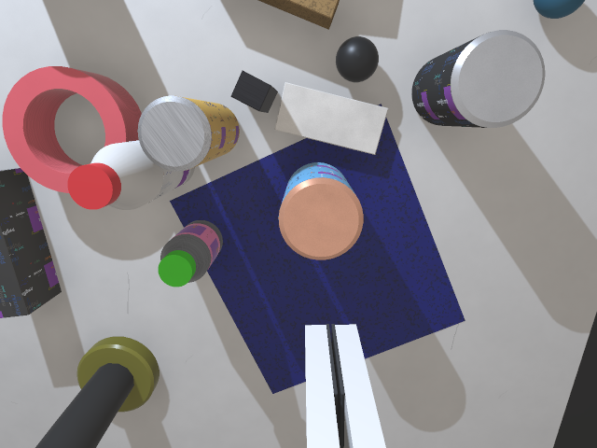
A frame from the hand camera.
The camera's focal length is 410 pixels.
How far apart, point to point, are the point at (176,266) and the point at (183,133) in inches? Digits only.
4.9
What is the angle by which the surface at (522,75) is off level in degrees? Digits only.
0
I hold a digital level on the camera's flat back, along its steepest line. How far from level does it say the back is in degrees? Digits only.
14
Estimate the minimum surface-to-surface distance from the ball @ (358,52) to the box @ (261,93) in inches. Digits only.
2.4
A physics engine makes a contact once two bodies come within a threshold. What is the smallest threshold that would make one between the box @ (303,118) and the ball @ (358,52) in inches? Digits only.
0.6
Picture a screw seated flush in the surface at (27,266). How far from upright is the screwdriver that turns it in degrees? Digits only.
90
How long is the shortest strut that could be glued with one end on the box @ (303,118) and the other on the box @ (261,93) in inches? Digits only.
0.2
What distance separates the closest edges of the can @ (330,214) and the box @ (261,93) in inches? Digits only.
2.5
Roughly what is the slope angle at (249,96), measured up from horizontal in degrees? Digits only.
0
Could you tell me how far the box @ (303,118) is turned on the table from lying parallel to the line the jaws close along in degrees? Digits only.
15
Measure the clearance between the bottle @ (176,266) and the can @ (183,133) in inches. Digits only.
2.8
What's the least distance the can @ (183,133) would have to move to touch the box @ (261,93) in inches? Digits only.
0.6
